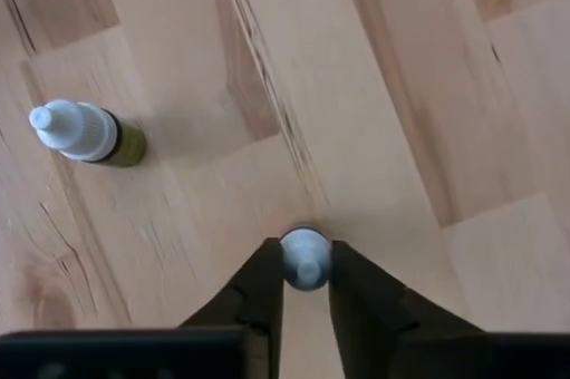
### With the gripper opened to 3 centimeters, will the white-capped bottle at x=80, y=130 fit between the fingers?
Yep.

